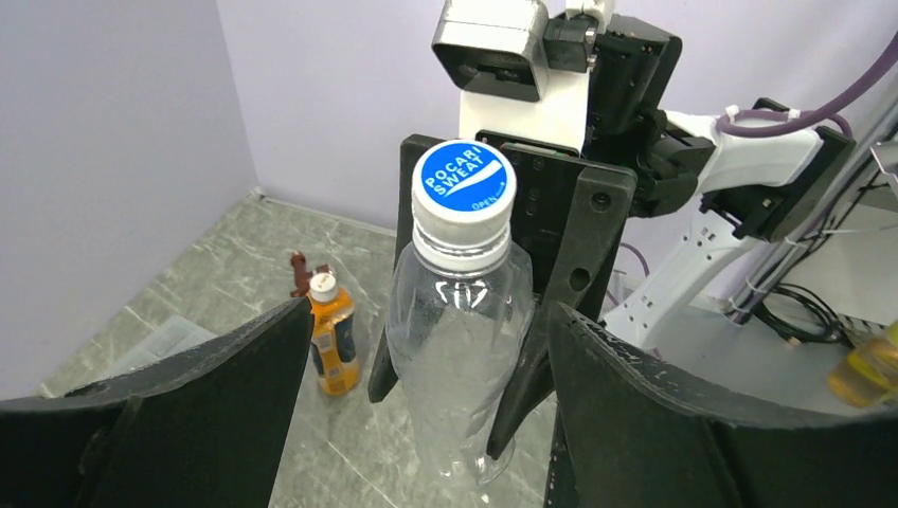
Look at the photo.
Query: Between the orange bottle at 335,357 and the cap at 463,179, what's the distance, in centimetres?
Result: 51.3 centimetres
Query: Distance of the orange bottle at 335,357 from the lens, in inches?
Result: 23.4 inches
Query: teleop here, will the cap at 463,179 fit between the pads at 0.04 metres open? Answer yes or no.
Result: yes
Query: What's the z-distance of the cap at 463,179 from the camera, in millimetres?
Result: 129 millimetres
